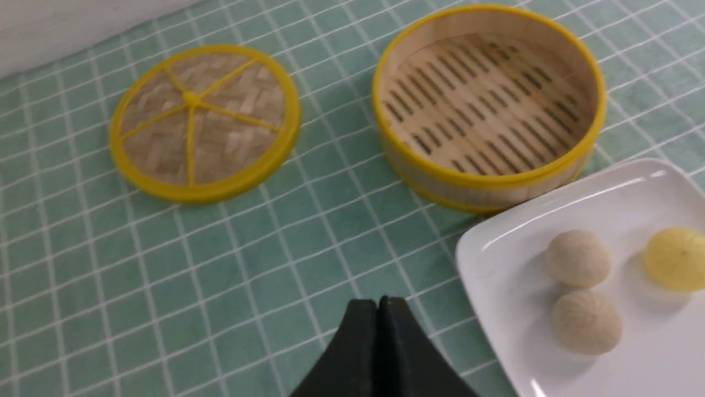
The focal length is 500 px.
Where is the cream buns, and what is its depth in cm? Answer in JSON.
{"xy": [578, 257], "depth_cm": 41.9}
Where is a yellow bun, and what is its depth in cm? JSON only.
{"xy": [674, 258], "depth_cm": 40.2}
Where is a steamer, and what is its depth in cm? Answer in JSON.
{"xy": [487, 187], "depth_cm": 44.4}
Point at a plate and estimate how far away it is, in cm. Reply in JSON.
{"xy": [523, 232], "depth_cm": 46.7}
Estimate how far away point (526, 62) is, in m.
0.537
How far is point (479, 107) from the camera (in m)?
0.524
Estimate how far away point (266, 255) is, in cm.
51.5
